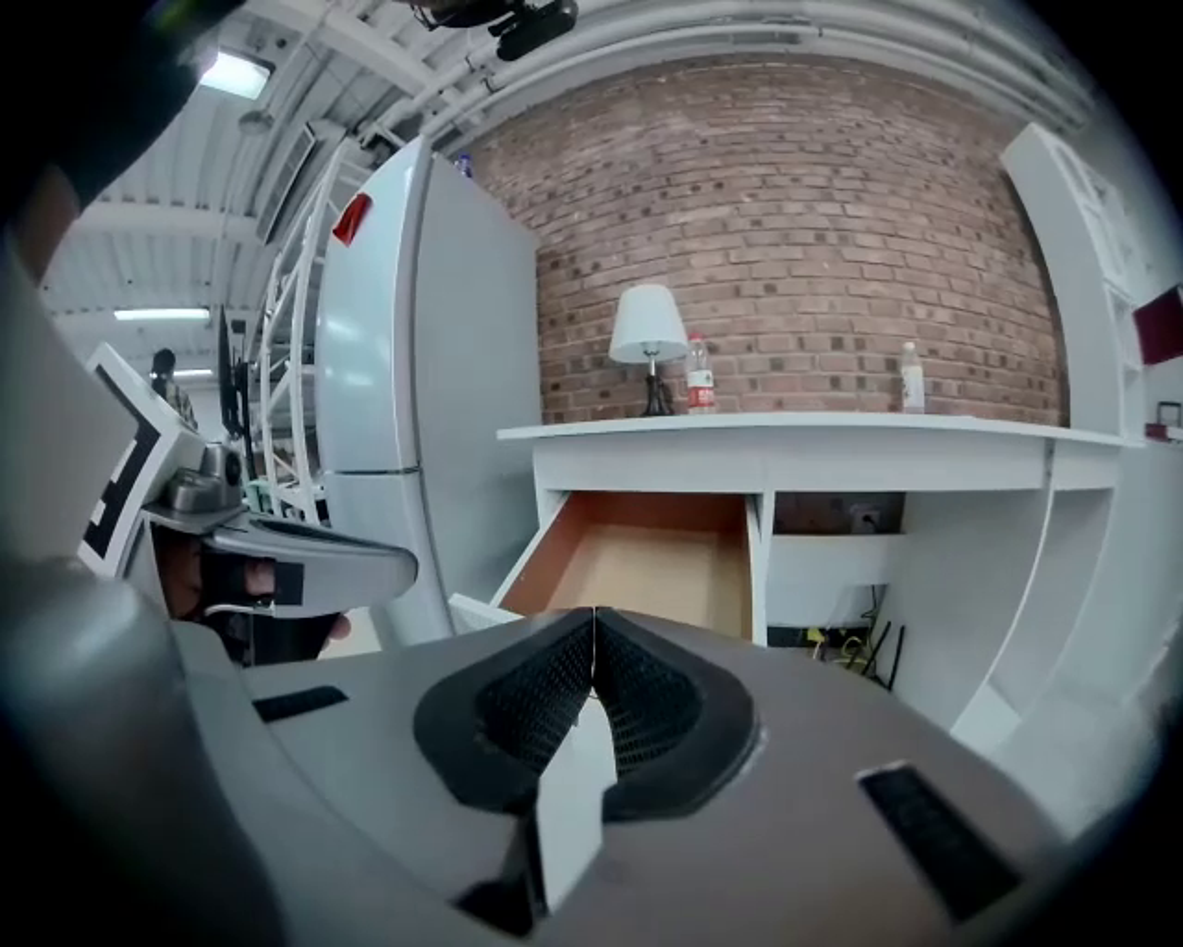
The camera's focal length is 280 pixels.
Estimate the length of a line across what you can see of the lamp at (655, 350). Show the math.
Actual size ≈ 19.1 cm
Edge pixels: (610, 350), (686, 350)
Size in the image = 686 - 610 = 76 px
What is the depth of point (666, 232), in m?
0.739
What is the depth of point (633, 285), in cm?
81.6
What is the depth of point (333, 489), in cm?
61.5
